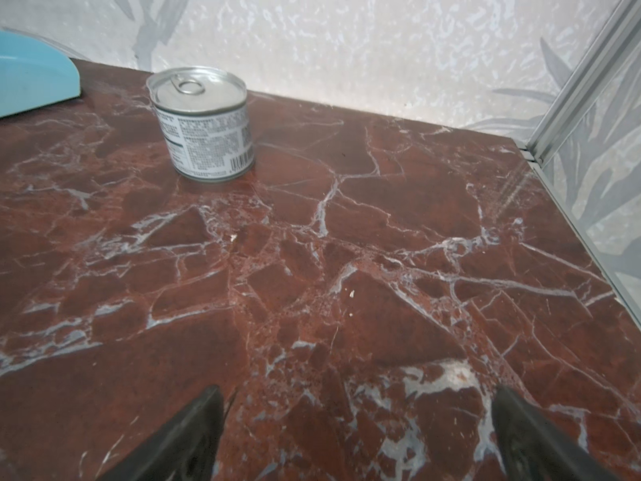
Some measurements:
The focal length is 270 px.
To face the silver tin can at (204, 128) head-on, the arm should shift in its camera frame up.
The depth of the silver tin can at (204, 128) is 21.3 cm.
The side-to-side move that centers the gripper on the silver tin can at (204, 128) is 12.2 cm to the left.
